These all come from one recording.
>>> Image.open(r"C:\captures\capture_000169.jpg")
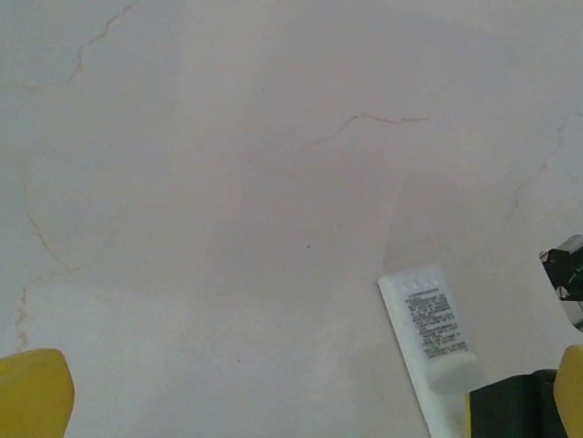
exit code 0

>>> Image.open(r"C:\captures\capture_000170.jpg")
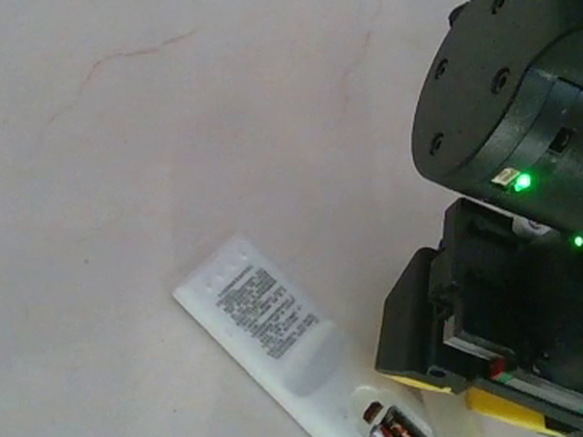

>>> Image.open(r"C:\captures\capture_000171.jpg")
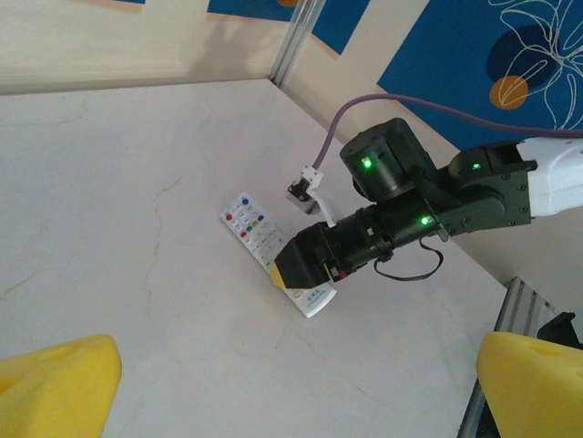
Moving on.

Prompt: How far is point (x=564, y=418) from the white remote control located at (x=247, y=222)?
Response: About 44.1 centimeters.

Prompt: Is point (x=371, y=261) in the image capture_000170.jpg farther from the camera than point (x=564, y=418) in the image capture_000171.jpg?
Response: Yes.

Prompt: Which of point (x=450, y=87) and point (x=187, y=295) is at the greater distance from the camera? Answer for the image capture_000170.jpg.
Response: Point (x=187, y=295).

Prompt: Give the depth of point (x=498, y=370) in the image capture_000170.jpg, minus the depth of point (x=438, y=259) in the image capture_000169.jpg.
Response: -13.0 centimeters.

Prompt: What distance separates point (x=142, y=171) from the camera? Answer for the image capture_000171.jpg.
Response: About 49.3 centimeters.

